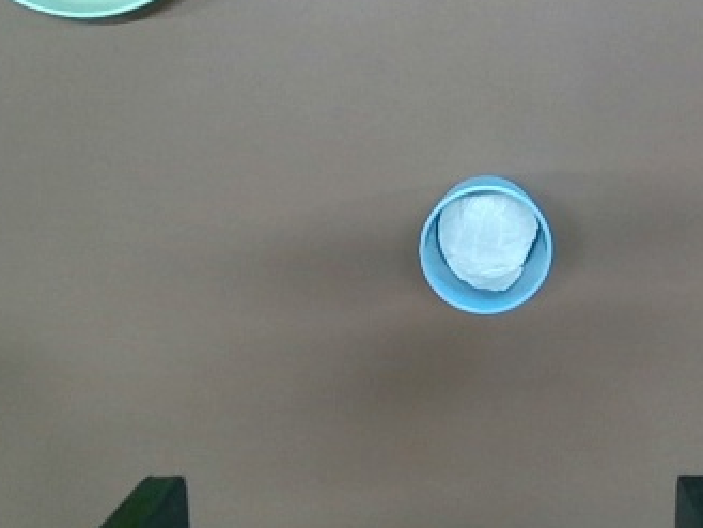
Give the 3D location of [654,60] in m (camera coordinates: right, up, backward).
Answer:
(0.207, 0.139, -0.534)

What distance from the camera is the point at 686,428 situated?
0.602 meters

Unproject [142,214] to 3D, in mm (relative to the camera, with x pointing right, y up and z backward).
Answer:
(-146, 37, -620)

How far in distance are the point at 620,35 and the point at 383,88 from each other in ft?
0.549

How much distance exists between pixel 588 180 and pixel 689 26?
0.415ft

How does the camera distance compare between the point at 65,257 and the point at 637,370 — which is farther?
the point at 65,257

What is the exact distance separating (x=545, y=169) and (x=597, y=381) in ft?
0.536

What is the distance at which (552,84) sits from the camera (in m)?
0.550

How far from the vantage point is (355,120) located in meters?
0.578

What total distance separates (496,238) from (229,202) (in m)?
0.196

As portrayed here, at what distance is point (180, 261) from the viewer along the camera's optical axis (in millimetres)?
625

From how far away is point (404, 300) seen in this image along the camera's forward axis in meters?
0.608

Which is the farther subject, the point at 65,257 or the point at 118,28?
the point at 65,257

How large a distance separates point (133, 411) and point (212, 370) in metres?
0.069

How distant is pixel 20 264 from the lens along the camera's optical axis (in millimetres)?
644

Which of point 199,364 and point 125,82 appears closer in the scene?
point 125,82

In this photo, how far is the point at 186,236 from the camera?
0.619 metres

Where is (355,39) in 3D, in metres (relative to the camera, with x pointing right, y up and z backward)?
(0.003, 0.154, -0.563)

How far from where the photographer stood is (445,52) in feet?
1.823

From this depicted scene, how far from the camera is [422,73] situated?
562mm

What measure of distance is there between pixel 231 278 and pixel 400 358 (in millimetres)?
135
